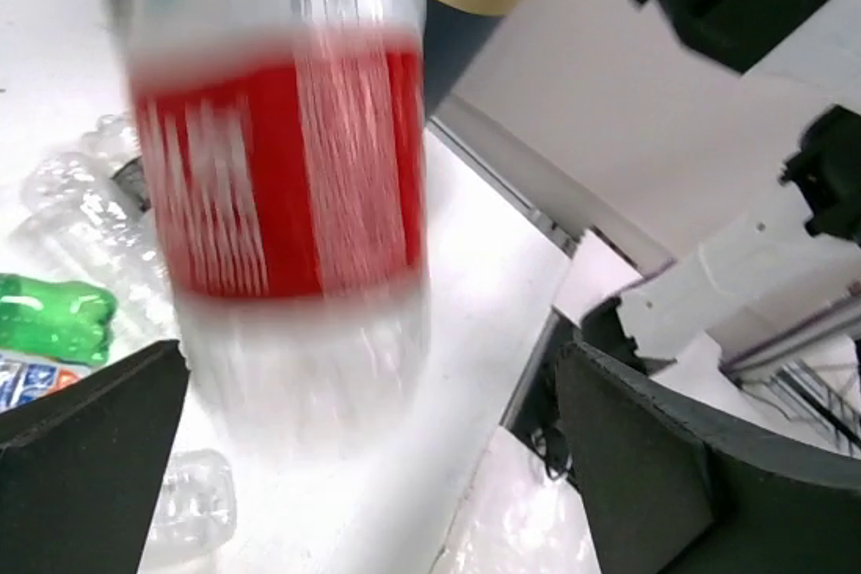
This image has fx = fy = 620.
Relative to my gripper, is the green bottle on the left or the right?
left
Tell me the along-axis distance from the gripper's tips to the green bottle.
0.16 m
